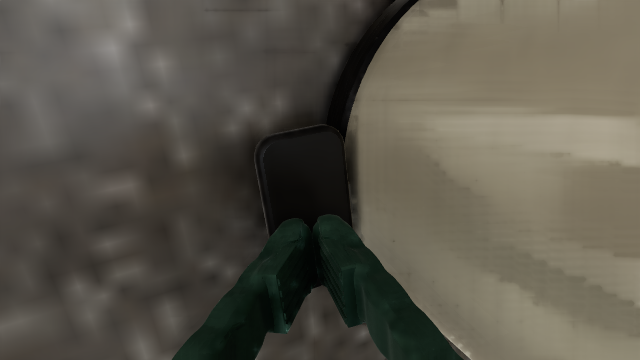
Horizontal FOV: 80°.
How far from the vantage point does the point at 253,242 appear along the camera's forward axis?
0.249 m

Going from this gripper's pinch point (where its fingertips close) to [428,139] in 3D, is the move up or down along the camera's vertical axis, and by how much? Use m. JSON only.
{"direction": "up", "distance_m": 0.048}

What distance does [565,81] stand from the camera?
11.3cm

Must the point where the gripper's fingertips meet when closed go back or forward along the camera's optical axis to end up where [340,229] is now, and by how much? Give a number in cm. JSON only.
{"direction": "back", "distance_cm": 1.8}

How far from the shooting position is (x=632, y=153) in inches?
3.67

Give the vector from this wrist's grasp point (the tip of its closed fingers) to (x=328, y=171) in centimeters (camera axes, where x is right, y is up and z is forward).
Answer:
(0.7, 3.6, 3.4)

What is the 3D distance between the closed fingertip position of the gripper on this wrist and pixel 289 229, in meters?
0.022

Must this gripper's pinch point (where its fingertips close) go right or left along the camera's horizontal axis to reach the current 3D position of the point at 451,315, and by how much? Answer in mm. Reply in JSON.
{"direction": "right", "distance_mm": 60}

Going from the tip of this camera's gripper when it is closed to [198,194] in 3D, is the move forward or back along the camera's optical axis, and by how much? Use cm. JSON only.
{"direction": "forward", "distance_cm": 5.3}

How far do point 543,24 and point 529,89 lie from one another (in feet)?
0.084

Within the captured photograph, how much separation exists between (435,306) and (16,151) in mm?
216

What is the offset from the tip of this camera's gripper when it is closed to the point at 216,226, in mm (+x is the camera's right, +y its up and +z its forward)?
(-62, 2, 63)

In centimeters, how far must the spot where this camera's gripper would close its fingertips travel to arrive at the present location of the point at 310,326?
13.6

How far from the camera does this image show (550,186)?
0.362 feet

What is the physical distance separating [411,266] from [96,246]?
0.561ft

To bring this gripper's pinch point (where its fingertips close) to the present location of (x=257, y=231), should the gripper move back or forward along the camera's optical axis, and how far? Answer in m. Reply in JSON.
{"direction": "forward", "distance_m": 0.074}

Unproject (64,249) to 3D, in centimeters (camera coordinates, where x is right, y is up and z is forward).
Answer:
(-13.8, -3.8, 20.6)

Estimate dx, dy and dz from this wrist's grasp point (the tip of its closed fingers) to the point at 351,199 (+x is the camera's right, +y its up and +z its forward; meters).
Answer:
(0.021, 0.019, 0.052)

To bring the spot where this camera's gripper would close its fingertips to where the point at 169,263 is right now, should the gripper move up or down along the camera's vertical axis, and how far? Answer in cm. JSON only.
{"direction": "down", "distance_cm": 2.0}

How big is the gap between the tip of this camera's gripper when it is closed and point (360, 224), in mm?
58
